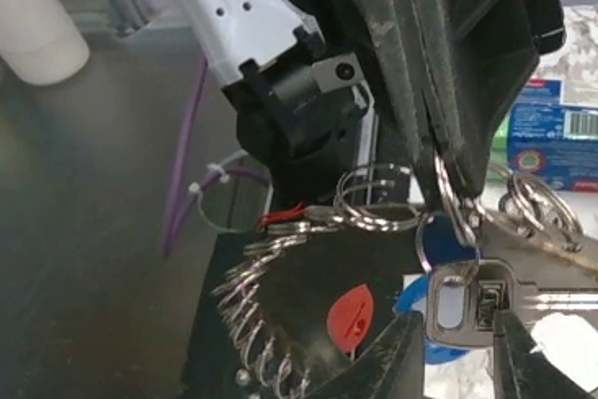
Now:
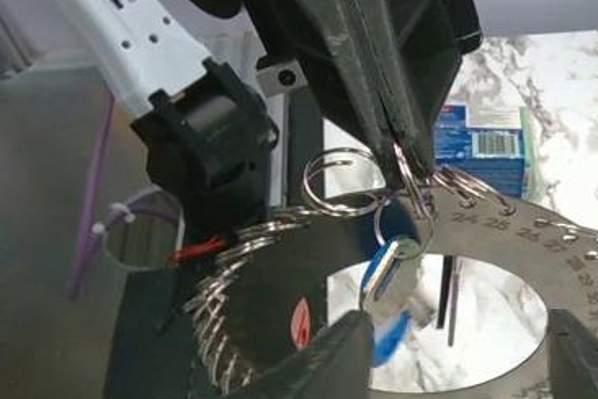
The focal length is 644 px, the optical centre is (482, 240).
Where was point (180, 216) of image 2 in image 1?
[270, 181]
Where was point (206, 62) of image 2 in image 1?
[297, 32]
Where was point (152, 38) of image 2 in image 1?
[246, 6]
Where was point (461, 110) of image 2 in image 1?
[556, 85]
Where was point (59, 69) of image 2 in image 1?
[172, 28]
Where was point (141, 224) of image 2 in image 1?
[236, 185]
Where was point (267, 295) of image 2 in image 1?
moved
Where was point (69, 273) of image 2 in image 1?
[166, 230]
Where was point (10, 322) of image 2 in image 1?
[112, 273]
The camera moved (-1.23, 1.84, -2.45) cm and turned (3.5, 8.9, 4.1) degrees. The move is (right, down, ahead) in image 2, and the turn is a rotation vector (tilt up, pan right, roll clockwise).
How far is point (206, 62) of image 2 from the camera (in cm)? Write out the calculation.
Same point in image 1: (297, 32)
Lens distortion: small
With the camera's turn undone = (297, 32) rotated by (-3.5, -8.9, -4.1) degrees = (173, 81)
Shift in x = 173 - 206 = -33 px
Pixels from centre = 173 - 482 = -309 px
Depth = (focal length * move right - pixels from centre * move ahead) / shift = (644 * (-1.23) - (-309) * (-2.45)) / (-33) = (-792.12 - 757.05) / (-33) = -1549.17 / (-33) = 46.9 cm
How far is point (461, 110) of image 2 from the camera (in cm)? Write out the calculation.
Same point in image 1: (556, 85)
Lens distortion: small
With the camera's turn undone = (556, 85) rotated by (-3.5, -8.9, -4.1) degrees = (446, 125)
Shift in x = 446 - 461 = -15 px
Pixels from centre = 446 - 482 = -36 px
Depth = (focal length * move right - pixels from centre * move ahead) / shift = (644 * (-1.23) - (-36) * (-2.45)) / (-15) = (-792.12 - 88.2) / (-15) = -880.32 / (-15) = 58.7 cm
